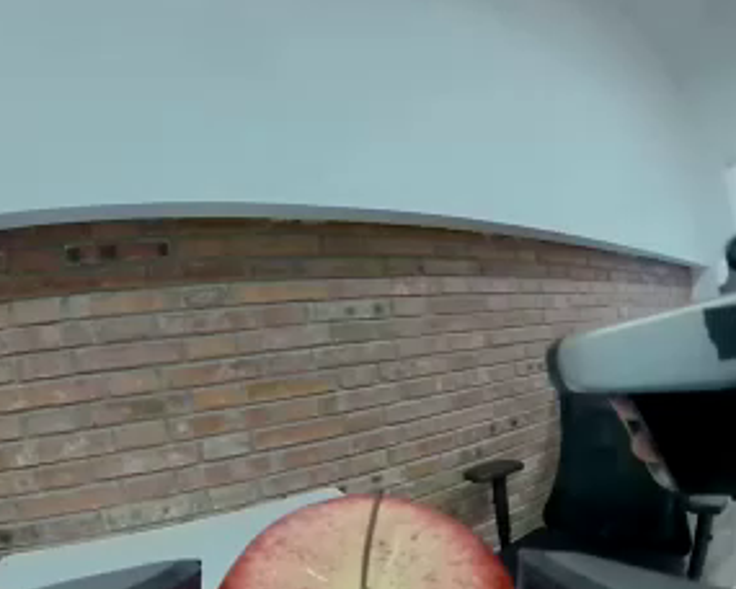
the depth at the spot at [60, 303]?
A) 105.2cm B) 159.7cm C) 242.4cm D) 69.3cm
D) 69.3cm
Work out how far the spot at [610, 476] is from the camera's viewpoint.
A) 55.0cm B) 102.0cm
B) 102.0cm
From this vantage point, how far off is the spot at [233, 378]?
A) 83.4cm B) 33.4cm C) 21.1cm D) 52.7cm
A) 83.4cm
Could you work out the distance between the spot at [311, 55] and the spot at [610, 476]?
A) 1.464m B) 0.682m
A) 1.464m
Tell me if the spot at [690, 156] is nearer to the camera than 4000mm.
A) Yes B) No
A) Yes
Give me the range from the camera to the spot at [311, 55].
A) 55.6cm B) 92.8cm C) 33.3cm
B) 92.8cm
